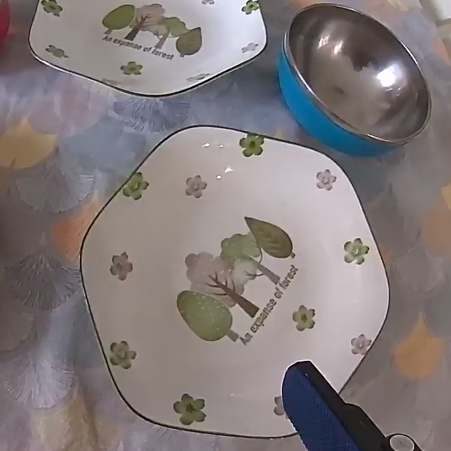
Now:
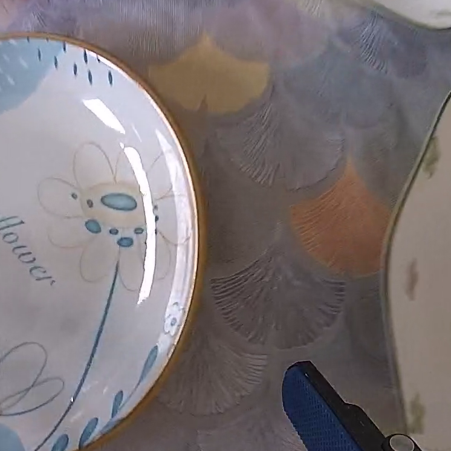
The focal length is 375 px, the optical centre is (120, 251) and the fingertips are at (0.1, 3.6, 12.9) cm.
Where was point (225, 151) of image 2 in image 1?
[19, 192]
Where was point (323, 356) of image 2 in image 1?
[67, 315]
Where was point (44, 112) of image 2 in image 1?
out of view
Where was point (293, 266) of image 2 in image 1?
[50, 260]
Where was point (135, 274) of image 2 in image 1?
out of view
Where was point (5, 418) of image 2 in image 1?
out of view
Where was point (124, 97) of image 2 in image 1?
out of view
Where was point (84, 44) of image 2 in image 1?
out of view
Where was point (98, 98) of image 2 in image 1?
out of view
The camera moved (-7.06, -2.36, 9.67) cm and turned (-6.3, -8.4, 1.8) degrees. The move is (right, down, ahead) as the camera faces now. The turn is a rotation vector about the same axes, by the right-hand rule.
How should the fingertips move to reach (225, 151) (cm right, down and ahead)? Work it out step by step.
In image 1: (19, 192)
Lens distortion: too large to triangulate
Estimated depth ≈ 13.1 cm
Right of the camera ≈ 3.9 cm
Down from the camera ≈ -3.7 cm
Offset = (right, down, depth) - fingertips = (3.9, -3.7, 13.1) - (0.1, 3.6, 12.9) = (3.8, -7.3, 0.2) cm
Between the fingers? no
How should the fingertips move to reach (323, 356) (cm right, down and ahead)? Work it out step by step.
In image 1: (67, 315)
Lens distortion: too large to triangulate
Estimated depth ≈ 11.8 cm
Right of the camera ≈ 7.4 cm
Down from the camera ≈ 3.8 cm
Offset = (right, down, depth) - fingertips = (7.4, 3.8, 11.8) - (0.1, 3.6, 12.9) = (7.3, 0.2, -1.1) cm
Between the fingers? no
